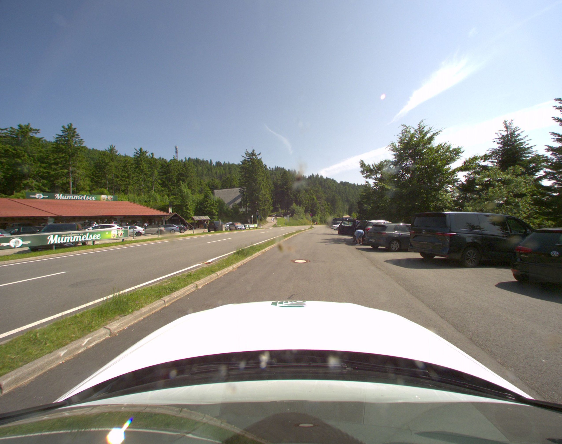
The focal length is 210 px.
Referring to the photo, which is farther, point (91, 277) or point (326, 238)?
point (326, 238)

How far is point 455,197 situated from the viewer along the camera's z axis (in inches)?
706

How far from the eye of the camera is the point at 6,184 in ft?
189

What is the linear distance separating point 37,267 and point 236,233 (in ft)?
58.4

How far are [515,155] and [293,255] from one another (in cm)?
1857

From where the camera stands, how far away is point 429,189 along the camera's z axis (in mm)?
15496

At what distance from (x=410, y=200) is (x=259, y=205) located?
45159 mm

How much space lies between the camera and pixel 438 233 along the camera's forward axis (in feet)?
23.9

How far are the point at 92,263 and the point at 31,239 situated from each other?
4.52 meters

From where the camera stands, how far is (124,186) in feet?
264

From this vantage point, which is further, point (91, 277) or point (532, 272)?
point (91, 277)

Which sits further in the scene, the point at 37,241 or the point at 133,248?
the point at 133,248

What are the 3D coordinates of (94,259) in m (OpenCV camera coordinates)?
(-7.44, 1.47, 8.70)

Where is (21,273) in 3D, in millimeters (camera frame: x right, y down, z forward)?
(-7587, 1495, 6426)

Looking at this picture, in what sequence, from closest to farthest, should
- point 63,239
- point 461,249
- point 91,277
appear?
1. point 91,277
2. point 461,249
3. point 63,239

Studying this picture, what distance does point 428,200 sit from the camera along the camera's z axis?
1650cm

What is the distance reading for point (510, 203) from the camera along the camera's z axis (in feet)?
45.4

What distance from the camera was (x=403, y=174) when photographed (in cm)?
1813

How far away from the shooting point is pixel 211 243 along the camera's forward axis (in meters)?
14.3

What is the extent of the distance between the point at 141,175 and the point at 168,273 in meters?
79.3

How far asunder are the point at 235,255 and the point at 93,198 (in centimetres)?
4518

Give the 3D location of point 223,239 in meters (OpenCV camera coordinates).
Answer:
(-4.42, 1.36, 16.51)

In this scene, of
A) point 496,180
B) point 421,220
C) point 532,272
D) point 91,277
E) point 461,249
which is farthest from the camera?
point 496,180
